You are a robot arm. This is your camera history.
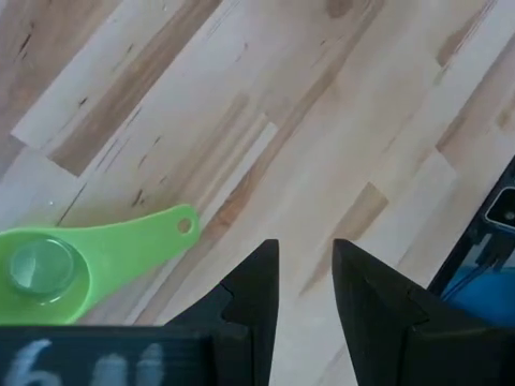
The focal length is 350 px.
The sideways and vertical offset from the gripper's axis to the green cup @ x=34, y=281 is 16 cm to the left and 7 cm down.
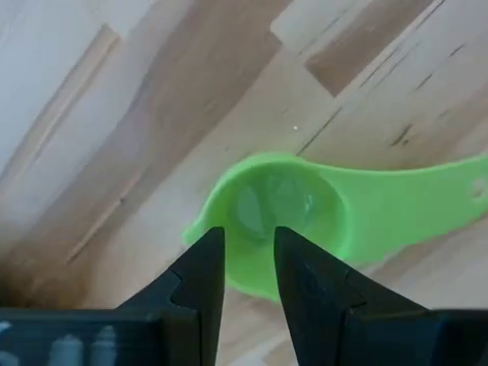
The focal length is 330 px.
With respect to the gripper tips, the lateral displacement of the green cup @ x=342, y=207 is 4 cm to the right.
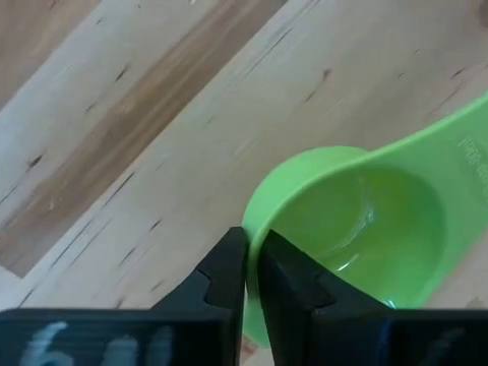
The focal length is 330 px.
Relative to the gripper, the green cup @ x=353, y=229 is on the right.
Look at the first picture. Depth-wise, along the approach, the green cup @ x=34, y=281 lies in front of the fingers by 9 cm.
